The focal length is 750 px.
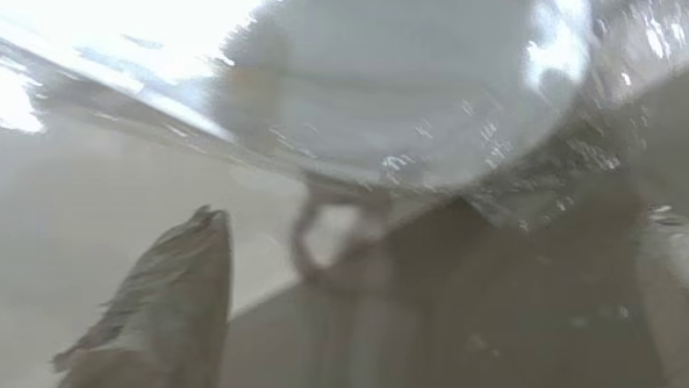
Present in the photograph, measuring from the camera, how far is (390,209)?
310 millimetres

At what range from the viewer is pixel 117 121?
30.7cm

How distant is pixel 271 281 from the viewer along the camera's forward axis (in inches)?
13.04

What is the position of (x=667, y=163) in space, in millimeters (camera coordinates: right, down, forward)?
(113, -11, 260)

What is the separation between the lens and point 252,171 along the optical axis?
310 mm

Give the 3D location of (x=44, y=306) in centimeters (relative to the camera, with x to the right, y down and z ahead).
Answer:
(-14.2, 5.4, 35.8)

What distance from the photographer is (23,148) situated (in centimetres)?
31.9

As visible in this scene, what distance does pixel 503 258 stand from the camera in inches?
10.76

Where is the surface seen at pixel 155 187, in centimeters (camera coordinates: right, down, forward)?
(-7.9, -0.2, 32.1)

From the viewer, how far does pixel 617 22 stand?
0.271m

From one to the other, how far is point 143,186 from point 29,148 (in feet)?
0.159

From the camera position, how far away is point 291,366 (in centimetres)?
28.9

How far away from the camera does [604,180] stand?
0.275 meters
